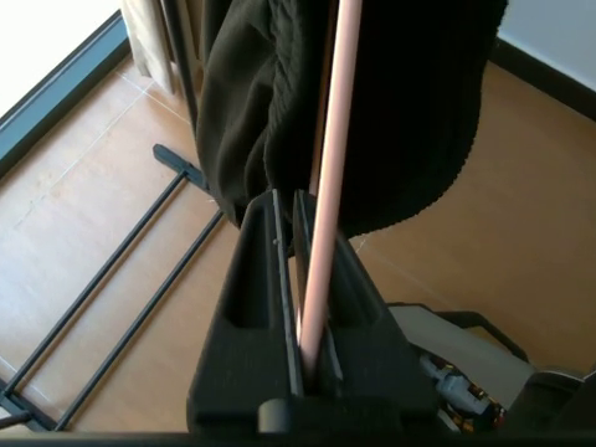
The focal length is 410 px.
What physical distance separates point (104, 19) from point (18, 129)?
475 mm

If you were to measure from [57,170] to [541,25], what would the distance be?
1488 millimetres

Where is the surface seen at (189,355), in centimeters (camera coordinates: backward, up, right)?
(-103.2, -34.7, -28.7)

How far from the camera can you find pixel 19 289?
3.377 ft

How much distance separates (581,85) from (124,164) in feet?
4.60

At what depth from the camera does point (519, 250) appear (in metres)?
1.22

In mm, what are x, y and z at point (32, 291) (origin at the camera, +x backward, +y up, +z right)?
(-1032, -186, -728)

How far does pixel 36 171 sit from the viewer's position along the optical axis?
1.15m

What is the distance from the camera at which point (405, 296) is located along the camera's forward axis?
114.8cm

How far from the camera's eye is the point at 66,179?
1146 mm

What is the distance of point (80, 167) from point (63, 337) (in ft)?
1.65

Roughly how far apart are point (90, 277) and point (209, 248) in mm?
338

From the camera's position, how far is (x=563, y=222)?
125.6 centimetres

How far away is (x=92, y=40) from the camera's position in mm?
1261

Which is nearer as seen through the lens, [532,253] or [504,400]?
[504,400]

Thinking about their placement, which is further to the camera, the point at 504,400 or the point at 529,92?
the point at 529,92

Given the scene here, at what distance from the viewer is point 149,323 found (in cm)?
104.5

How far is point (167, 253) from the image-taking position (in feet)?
3.63

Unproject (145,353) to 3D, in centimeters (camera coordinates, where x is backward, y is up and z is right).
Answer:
(-102.1, -34.1, -40.1)

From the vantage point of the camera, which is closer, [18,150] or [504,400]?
[504,400]

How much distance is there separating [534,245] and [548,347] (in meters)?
0.28
